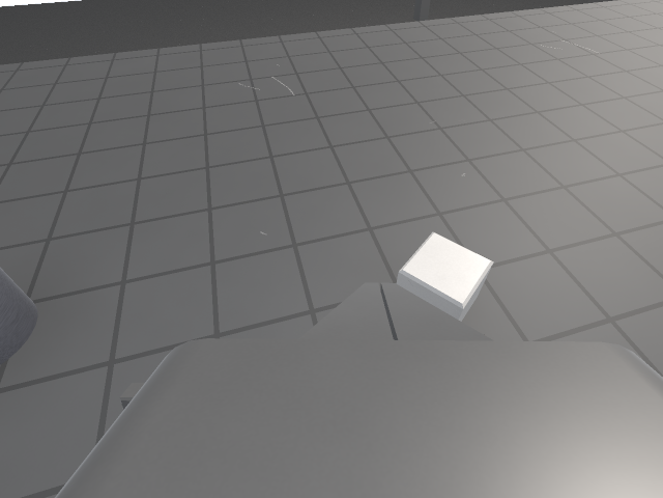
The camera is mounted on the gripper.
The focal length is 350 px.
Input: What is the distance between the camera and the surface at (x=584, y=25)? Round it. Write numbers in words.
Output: Seventeen inches.
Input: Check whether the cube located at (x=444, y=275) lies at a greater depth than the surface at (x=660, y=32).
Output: No.
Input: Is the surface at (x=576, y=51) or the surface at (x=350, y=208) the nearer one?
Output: The surface at (x=350, y=208).
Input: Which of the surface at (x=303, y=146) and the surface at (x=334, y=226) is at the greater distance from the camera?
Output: The surface at (x=303, y=146).
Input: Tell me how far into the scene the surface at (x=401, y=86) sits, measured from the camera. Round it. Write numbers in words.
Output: Thirteen inches.
